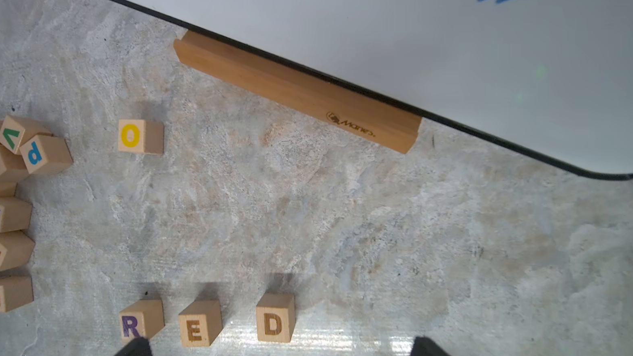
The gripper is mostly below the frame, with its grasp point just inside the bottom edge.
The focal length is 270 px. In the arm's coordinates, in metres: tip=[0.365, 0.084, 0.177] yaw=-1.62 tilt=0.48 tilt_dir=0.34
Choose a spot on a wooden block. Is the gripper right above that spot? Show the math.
Wooden block: pixel (275, 310)
Where the gripper would land: (322, 250)
Gap right in the picture ≈ -0.039 m
Gap up in the picture ≈ -0.045 m
Picture right, in the arm's axes = (cos(yaw), sin(yaw)) = (cos(-1.62), sin(-1.62)) = (-0.049, -0.999)
Picture up, in the arm's axes = (-sin(yaw), cos(yaw)) = (0.999, -0.049)
Move = gap right · picture right + gap up · picture up = -0.039 · (-0.049, -0.999) + (-0.045) · (0.999, -0.049) = (-0.043, 0.041) m
Target = tip + move = (0.365, 0.084) + (-0.043, 0.041) = (0.322, 0.125) m
Length of the move = √((-0.043)² + 0.041²) = 0.059 m
Lined up (within 0.02 m)? 0.059 ≥ 0.02, so no
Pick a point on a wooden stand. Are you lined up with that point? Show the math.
Wooden stand: pixel (364, 116)
Where the gripper would land: (322, 250)
Gap right in the picture ≈ 0.032 m
Gap up in the picture ≈ 0.101 m
Picture right, in the arm's axes = (cos(yaw), sin(yaw)) = (cos(-1.62), sin(-1.62)) = (-0.049, -0.999)
Picture up, in the arm's axes = (-sin(yaw), cos(yaw)) = (0.999, -0.049)
Move = gap right · picture right + gap up · picture up = 0.032 · (-0.049, -0.999) + 0.101 · (0.999, -0.049) = (0.099, -0.037) m
Target = tip + move = (0.365, 0.084) + (0.099, -0.037) = (0.464, 0.047) m
Length of the move = √(0.099² + (-0.037)²) = 0.106 m
Lined up (within 0.02 m)? 0.106 ≥ 0.02, so no
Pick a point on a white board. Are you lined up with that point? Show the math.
White board: pixel (542, 48)
Where the gripper would land: (322, 250)
Gap right in the picture ≈ 0.107 m
Gap up in the picture ≈ 0.113 m
Picture right, in the arm's axes = (cos(yaw), sin(yaw)) = (cos(-1.62), sin(-1.62)) = (-0.049, -0.999)
Picture up, in the arm's axes = (-sin(yaw), cos(yaw)) = (0.999, -0.049)
Move = gap right · picture right + gap up · picture up = 0.107 · (-0.049, -0.999) + 0.113 · (0.999, -0.049) = (0.108, -0.112) m
Target = tip + move = (0.365, 0.084) + (0.108, -0.112) = (0.473, -0.028) m
Length of the move = √(0.108² + (-0.112)²) = 0.156 m
Lined up (within 0.02 m)? 0.156 ≥ 0.02, so no
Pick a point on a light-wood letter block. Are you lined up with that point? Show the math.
Light-wood letter block: pixel (142, 322)
Where the gripper would land: (322, 250)
Gap right in the picture ≈ -0.174 m
Gap up in the picture ≈ -0.069 m
Picture right, in the arm's axes = (cos(yaw), sin(yaw)) = (cos(-1.62), sin(-1.62)) = (-0.049, -0.999)
Picture up, in the arm's axes = (-sin(yaw), cos(yaw)) = (0.999, -0.049)
Move = gap right · picture right + gap up · picture up = -0.174 · (-0.049, -0.999) + (-0.069) · (0.999, -0.049) = (-0.060, 0.177) m
Target = tip + move = (0.365, 0.084) + (-0.060, 0.177) = (0.305, 0.261) m
Length of the move = √((-0.060)² + 0.177²) = 0.187 m
Lined up (within 0.02 m)? 0.187 ≥ 0.02, so no
